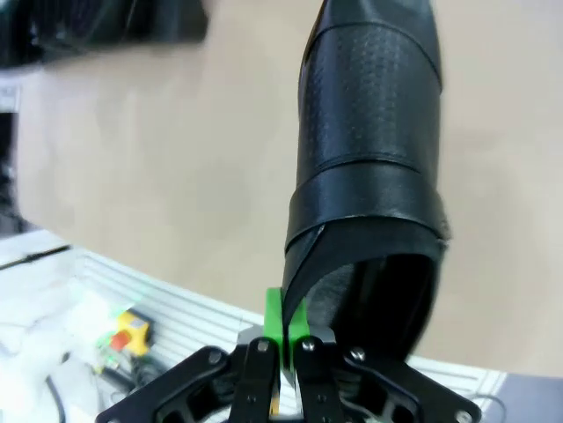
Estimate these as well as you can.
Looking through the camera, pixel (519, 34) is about 25.4 cm away.
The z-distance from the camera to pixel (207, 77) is 38.7 cm.
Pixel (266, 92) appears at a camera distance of 36.7 cm.
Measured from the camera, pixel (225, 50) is 37.3 cm away.
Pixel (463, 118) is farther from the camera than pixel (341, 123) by 18.9 cm.
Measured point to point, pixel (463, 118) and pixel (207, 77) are 31.9 cm apart.
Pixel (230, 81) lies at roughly 37.8 cm from the camera.
